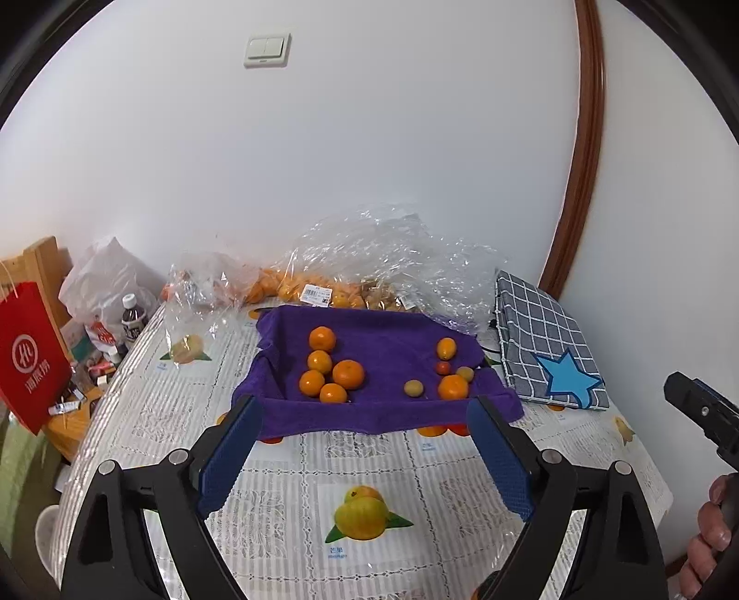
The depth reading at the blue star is 16.8 inches.
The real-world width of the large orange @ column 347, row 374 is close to 1.6 inches.
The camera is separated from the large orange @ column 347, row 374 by 14.4 inches.
